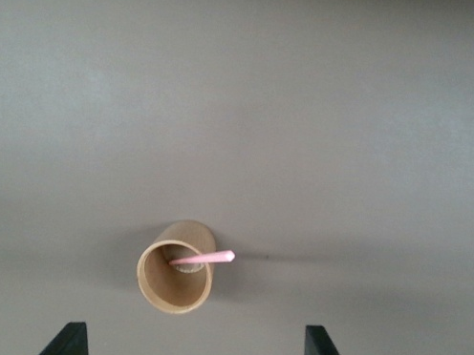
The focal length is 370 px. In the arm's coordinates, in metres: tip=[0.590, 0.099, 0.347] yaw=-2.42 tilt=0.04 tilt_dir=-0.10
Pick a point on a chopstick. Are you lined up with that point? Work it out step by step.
Chopstick: pixel (204, 258)
Going straight down, the gripper lands at: (220, 220)
Offset right in the image ~ -0.012 m
Offset up in the image ~ -0.017 m
Image right, in the arm's axes = (cos(yaw), sin(yaw)) = (cos(-2.42), sin(-2.42)) = (-0.751, -0.661)
Image up, in the arm's axes = (-sin(yaw), cos(yaw)) = (0.661, -0.751)
Move = offset right * image right + offset up * image up = -0.012 * (-0.751, -0.661) + (-0.017) * (0.661, -0.751) = (-0.002, 0.021) m
Target = tip + move = (0.590, 0.099) + (-0.002, 0.021) = (0.588, 0.120) m
Length of the move = sqrt((-0.002)**2 + 0.021**2) = 0.021 m
Lined up (within 0.02 m)? 0.021 >= 0.02, so no
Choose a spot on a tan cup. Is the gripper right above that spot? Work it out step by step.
Tan cup: pixel (175, 280)
Going straight down, the gripper lands at: (220, 220)
Offset right in the image ~ -0.058 m
Offset up in the image ~ -0.072 m
Image right, in the arm's axes = (cos(yaw), sin(yaw)) = (cos(-2.42), sin(-2.42)) = (-0.751, -0.661)
Image up, in the arm's axes = (-sin(yaw), cos(yaw)) = (0.661, -0.751)
Move = offset right * image right + offset up * image up = -0.058 * (-0.751, -0.661) + (-0.072) * (0.661, -0.751) = (-0.004, 0.092) m
Target = tip + move = (0.590, 0.099) + (-0.004, 0.092) = (0.586, 0.191) m
Length of the move = sqrt((-0.004)**2 + 0.092**2) = 0.092 m
Lined up (within 0.02 m)? 0.092 >= 0.02, so no
